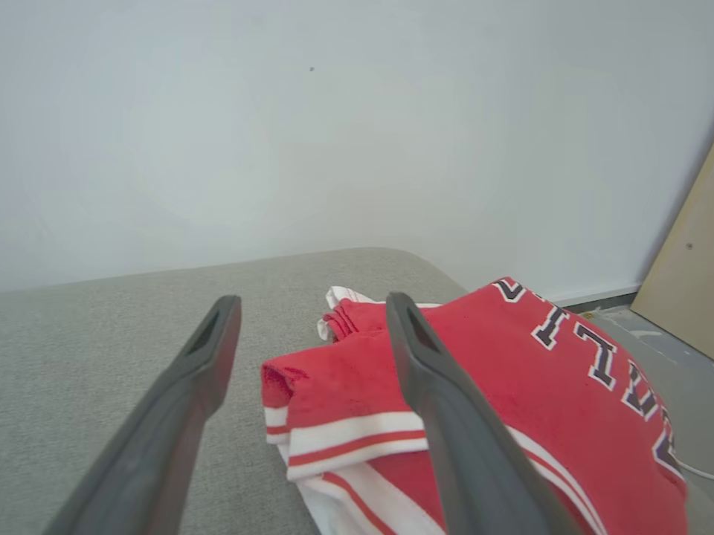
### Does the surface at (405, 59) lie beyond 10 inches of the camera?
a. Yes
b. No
a

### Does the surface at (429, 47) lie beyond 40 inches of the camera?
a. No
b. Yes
a

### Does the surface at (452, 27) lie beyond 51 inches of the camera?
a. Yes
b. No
b

